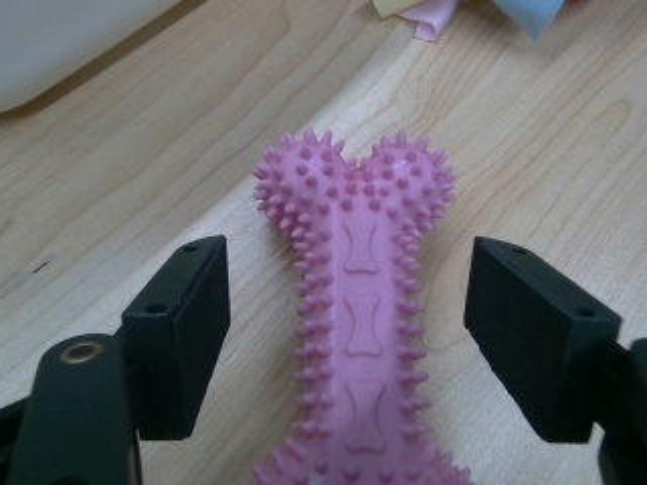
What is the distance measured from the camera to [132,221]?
0.144 metres

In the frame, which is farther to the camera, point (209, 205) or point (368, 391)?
point (209, 205)

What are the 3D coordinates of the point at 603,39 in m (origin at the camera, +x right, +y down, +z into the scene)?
(0.113, -0.082, 0.180)

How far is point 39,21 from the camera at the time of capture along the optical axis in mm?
131

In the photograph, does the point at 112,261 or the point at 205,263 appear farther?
the point at 112,261

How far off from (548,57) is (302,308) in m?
0.153

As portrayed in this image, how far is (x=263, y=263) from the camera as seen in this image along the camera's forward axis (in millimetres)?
141

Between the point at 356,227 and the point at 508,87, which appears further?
the point at 508,87

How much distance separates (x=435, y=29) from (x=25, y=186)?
0.539 feet

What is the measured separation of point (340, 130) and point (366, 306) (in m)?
0.088

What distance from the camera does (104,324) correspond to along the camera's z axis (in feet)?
0.432

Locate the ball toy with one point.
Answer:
[530,13]

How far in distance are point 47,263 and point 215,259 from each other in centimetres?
8.1

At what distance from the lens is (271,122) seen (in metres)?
0.160

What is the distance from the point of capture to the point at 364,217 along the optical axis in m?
0.116

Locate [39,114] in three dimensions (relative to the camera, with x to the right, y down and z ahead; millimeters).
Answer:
(-105, -47, 157)

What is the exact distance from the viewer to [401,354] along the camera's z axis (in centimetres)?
8.6

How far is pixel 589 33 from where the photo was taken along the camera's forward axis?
0.181 meters
